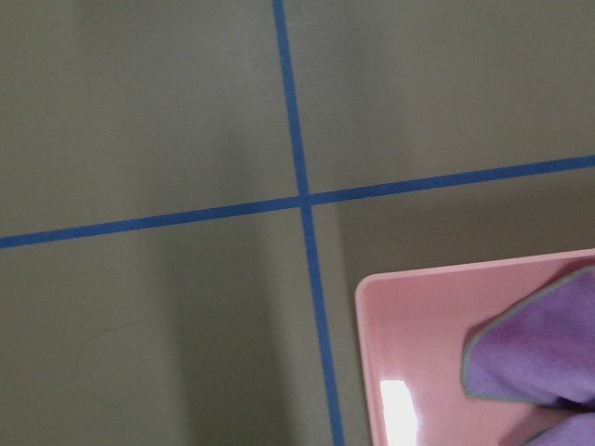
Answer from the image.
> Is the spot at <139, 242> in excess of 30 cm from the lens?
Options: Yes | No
Yes
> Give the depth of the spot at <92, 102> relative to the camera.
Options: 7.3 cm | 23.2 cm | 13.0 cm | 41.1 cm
41.1 cm
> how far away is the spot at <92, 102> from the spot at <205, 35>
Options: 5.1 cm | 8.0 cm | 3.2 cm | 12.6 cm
12.6 cm
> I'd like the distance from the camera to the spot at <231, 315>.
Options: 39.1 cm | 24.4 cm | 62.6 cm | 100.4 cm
39.1 cm
